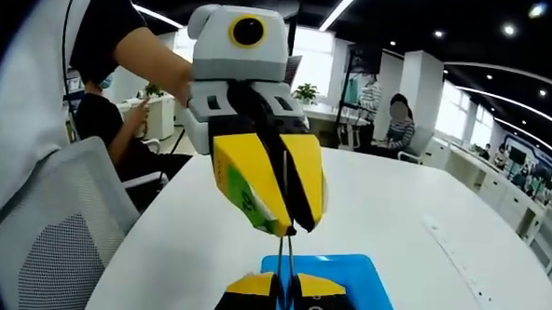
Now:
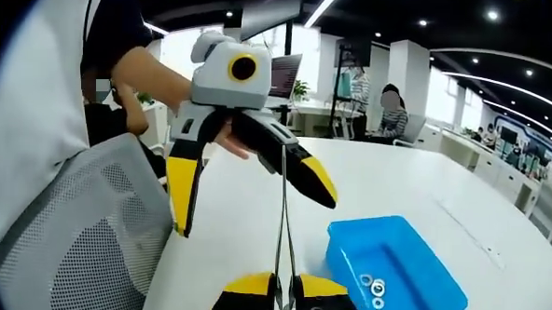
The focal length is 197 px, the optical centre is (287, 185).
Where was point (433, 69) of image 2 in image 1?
[446, 82]
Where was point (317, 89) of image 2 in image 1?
[327, 95]
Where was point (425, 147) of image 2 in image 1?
[430, 162]
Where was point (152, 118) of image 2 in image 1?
[157, 110]
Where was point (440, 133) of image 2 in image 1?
[448, 148]
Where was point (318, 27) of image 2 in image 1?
[333, 31]
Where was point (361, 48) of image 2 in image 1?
[371, 55]
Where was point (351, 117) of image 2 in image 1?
[357, 125]
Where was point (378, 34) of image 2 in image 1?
[392, 43]
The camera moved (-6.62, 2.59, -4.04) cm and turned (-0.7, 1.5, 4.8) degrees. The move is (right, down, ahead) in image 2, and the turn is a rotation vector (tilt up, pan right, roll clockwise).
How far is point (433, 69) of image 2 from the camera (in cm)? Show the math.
In image 1: (446, 82)
Lens distortion: too large to triangulate
Estimated depth ≈ 340.8 cm
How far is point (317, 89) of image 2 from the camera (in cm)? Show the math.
In image 1: (327, 95)
Lens distortion: too large to triangulate
Estimated depth ≈ 404.0 cm
